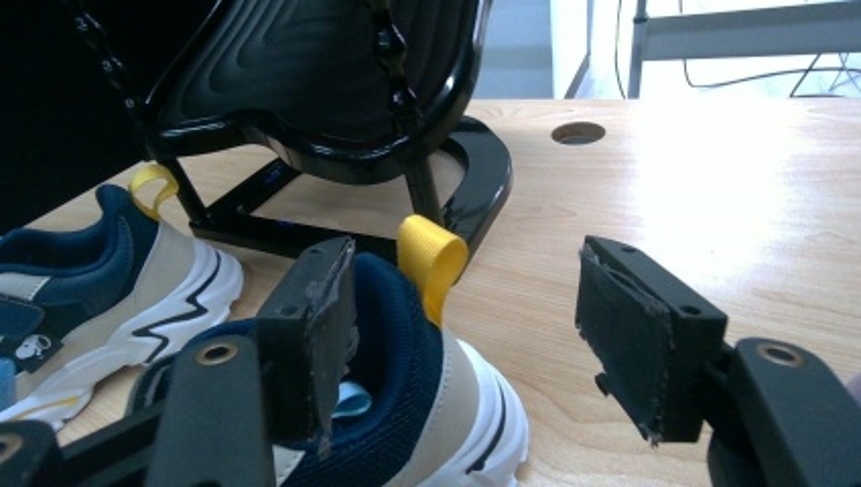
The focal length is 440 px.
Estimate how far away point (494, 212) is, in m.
0.334
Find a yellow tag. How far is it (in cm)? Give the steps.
Position in the image: (431, 248)
Edges: (399, 259), (453, 280)
Span in pixels = sqrt((453 - 399)^2 + (280 - 259)^2) = 58 px
True span ≈ 2.0 cm
Depth = focal length * true span / span in pixels = 440 * 2.0 / 58 = 15.2 cm
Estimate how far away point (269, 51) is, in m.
0.335
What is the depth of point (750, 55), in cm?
139.5
